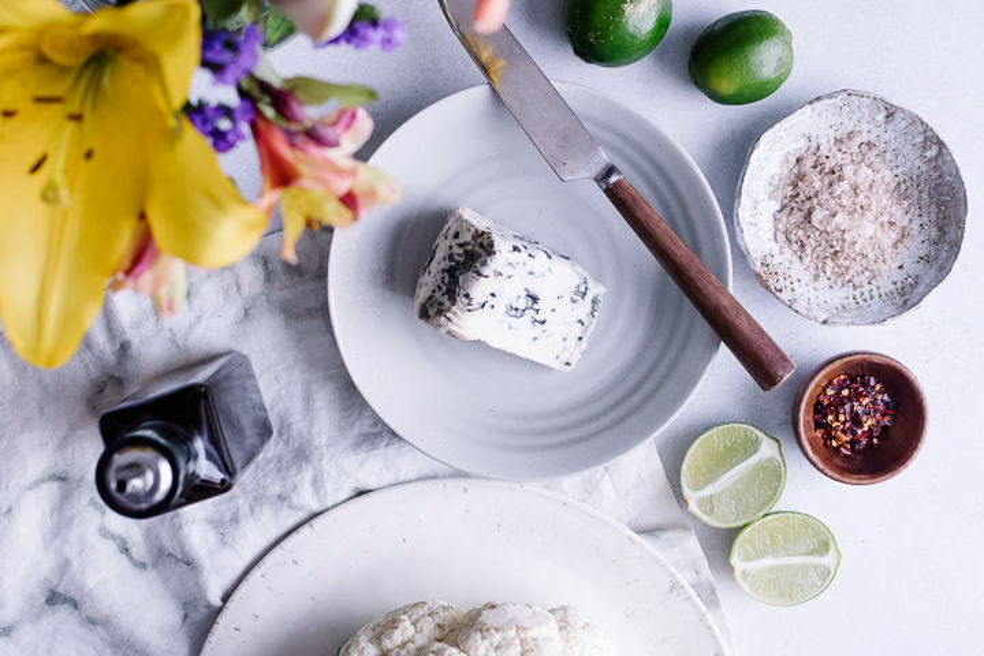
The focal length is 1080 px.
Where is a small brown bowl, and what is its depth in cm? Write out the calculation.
Pixel: (894, 435)
Edges: (813, 465), (914, 376)
Apparent size = sqrt((914 - 813)**2 + (465 - 376)**2) = 135 px
Physical size ~ 7.4 cm
Depth = focal length * physical size / apparent size = 1080 * 7.4 / 135 = 59.2 cm
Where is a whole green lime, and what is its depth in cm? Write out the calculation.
Pixel: (742, 58)
Edges: (693, 82), (791, 33)
Apparent size = sqrt((791 - 693)**2 + (82 - 33)**2) = 110 px
Physical size ~ 5.7 cm
Depth = focal length * physical size / apparent size = 1080 * 5.7 / 110 = 56.0 cm
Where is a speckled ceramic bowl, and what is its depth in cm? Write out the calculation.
Pixel: (916, 183)
Edges: (746, 254), (954, 164)
Apparent size = sqrt((954 - 746)**2 + (254 - 164)**2) = 227 px
Physical size ~ 12.4 cm
Depth = focal length * physical size / apparent size = 1080 * 12.4 / 227 = 59.0 cm
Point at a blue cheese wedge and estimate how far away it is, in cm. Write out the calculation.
Pixel: (507, 293)
Edges: (431, 257), (591, 331)
Apparent size = sqrt((591 - 431)**2 + (331 - 257)**2) = 176 px
Physical size ~ 8.9 cm
Depth = focal length * physical size / apparent size = 1080 * 8.9 / 176 = 54.6 cm
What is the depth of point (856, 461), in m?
0.599
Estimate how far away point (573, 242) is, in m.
0.583
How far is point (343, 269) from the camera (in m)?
0.558
